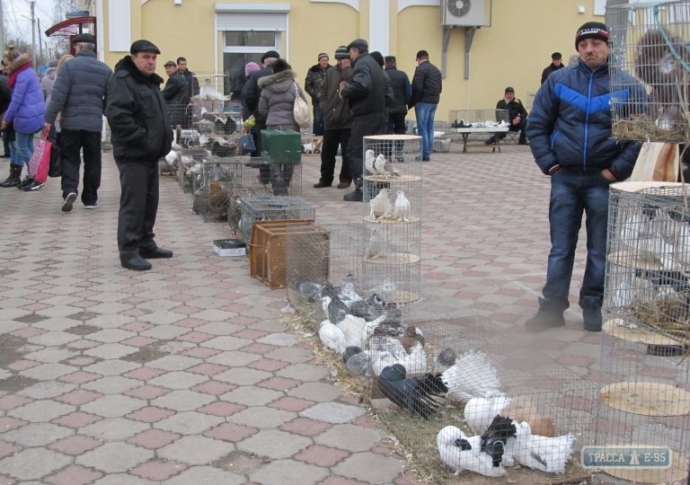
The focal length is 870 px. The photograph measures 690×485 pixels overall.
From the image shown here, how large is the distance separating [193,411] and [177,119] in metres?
8.83

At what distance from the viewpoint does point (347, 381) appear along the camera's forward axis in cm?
448

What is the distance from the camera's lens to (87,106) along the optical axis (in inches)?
366

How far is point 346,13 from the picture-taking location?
17.9 metres

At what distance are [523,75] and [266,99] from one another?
1007 cm

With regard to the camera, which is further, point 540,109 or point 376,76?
point 376,76

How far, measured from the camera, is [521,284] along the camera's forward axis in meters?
6.50

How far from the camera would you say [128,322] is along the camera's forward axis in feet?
18.2

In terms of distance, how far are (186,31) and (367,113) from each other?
8668 millimetres

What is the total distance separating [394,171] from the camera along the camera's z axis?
592 centimetres

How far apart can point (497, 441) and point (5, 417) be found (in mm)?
2293

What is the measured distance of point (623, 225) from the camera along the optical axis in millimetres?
3404

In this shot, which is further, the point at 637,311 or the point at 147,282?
the point at 147,282

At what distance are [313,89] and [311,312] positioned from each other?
8.27 meters

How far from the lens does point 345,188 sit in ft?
37.7

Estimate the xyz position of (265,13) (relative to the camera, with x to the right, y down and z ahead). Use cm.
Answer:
(-162, -467, 1762)

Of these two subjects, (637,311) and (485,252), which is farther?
(485,252)

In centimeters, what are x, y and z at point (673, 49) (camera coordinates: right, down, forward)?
(106, -62, 279)

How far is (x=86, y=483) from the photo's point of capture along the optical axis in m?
3.43

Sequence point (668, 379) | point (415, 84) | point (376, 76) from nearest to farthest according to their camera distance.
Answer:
point (668, 379)
point (376, 76)
point (415, 84)

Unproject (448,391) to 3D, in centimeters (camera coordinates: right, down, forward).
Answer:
(49, 70, 410)

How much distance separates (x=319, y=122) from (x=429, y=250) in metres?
9.46

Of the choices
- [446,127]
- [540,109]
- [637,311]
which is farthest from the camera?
[446,127]
